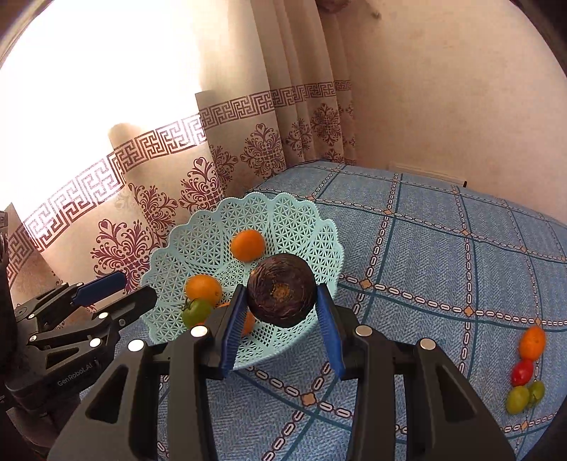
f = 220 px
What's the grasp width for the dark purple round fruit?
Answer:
3.8 cm
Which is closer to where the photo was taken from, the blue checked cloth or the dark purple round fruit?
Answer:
the dark purple round fruit
